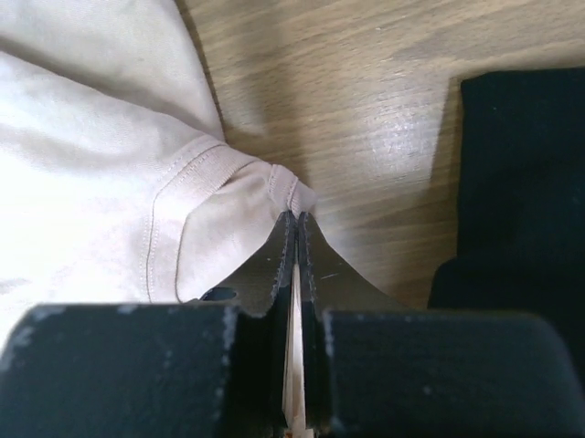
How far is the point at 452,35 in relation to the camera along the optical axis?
14.9cm

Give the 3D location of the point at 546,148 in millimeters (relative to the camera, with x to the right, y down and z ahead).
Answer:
(105, -25, 150)

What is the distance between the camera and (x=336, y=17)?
149 mm

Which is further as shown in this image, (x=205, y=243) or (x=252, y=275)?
(x=205, y=243)

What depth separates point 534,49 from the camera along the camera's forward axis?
0.482 ft

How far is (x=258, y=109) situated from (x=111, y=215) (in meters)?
0.110

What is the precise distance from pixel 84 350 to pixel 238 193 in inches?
5.87

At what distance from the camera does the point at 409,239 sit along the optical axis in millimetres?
178

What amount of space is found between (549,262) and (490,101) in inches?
2.82

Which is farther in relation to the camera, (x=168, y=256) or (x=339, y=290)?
(x=168, y=256)

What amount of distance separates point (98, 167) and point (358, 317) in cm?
19.6

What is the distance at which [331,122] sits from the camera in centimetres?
16.1

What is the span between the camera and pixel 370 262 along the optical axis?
18.4cm

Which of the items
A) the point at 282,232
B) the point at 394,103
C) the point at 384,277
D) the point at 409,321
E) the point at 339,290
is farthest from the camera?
the point at 384,277

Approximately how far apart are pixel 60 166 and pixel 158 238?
6.5cm

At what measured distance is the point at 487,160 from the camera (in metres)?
0.156

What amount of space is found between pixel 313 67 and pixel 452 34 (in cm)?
5.9

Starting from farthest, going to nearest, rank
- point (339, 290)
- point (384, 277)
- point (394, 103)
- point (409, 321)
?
point (384, 277), point (394, 103), point (339, 290), point (409, 321)

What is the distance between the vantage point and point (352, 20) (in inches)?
5.87

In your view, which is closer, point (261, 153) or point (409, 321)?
point (409, 321)

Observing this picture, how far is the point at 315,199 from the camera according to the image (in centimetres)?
17.3

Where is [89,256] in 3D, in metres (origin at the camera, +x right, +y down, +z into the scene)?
(-0.123, 0.029, 0.212)

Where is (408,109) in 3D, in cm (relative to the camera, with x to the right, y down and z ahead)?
(4.9, -4.4, 15.8)
